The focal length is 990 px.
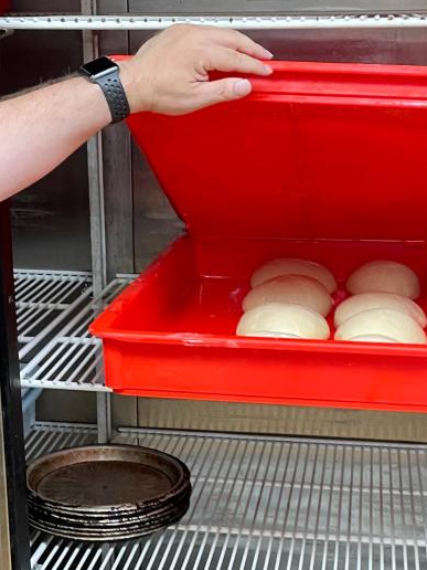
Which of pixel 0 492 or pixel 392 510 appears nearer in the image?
pixel 0 492

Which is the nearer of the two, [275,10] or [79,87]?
[79,87]

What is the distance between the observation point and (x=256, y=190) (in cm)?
152

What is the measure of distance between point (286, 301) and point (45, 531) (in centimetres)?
54

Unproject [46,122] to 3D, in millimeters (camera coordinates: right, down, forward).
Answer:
(-203, -196, 1230)

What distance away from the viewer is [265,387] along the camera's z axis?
127cm

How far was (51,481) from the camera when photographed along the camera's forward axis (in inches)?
68.4

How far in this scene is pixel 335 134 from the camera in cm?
134

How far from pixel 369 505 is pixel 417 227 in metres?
0.55

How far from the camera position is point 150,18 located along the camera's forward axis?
1.23 m

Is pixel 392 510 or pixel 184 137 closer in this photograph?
pixel 184 137

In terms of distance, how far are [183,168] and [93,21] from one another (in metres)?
0.32

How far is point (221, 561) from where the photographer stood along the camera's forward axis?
160 cm

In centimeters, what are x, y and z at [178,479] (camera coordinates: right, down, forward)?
(-6, 34, 170)

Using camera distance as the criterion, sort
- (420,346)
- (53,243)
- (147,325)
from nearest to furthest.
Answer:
(420,346) < (147,325) < (53,243)

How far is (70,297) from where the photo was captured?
190 centimetres

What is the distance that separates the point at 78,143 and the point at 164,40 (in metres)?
0.17

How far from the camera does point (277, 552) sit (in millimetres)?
1785

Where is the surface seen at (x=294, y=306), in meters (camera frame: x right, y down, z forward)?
(0.11, 0.03, 1.41)

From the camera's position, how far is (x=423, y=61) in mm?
1795

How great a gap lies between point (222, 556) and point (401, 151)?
74 cm

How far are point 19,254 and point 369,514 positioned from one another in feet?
2.79

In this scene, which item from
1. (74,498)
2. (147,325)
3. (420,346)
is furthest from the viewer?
(74,498)
